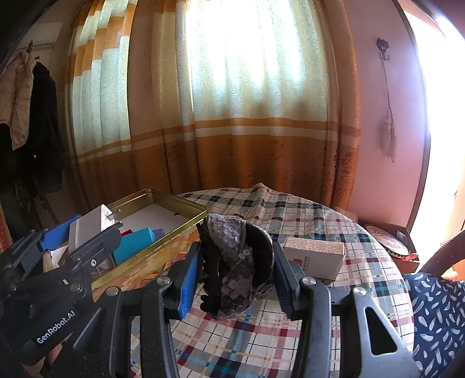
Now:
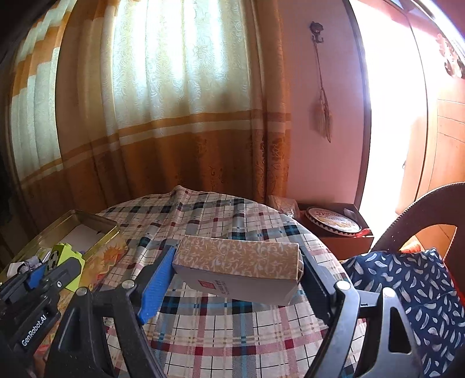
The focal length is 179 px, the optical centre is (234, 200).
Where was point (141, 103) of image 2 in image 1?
[219, 100]
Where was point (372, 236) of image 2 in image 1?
[418, 261]
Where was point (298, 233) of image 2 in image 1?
[369, 241]
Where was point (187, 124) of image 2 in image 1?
[266, 126]
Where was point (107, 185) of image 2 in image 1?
[175, 172]
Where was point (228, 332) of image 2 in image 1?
hidden
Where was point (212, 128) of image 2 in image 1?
[289, 133]
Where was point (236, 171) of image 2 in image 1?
[306, 178]
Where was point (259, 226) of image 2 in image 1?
[337, 230]
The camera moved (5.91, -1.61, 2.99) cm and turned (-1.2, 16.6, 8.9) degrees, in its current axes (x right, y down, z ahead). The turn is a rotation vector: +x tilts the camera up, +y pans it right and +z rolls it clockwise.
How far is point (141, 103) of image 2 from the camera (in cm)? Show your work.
Match in image 1: (219, 100)
Lens distortion: too large to triangulate
Depth by eye ≈ 54.9 cm
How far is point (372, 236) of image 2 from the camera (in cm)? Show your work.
Match in image 1: (418, 261)
Lens distortion: too large to triangulate
Depth by eye ≈ 51.4 cm
